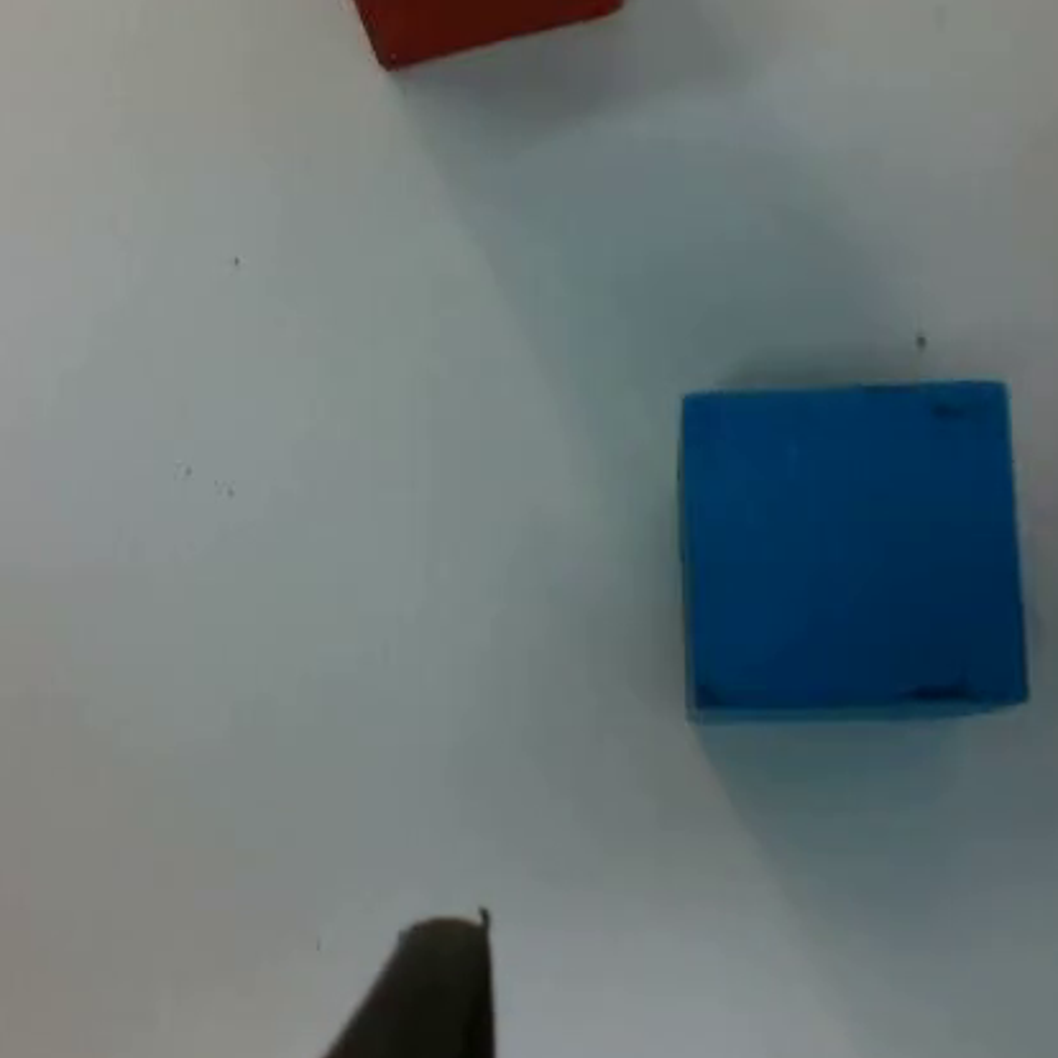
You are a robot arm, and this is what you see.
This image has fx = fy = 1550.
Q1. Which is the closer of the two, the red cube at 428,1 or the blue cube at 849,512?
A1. It's the blue cube.

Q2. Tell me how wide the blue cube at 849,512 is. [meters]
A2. I'd put it at 0.048 meters.

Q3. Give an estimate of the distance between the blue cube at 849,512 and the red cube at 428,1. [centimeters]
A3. Straight line: 12.2 centimeters.

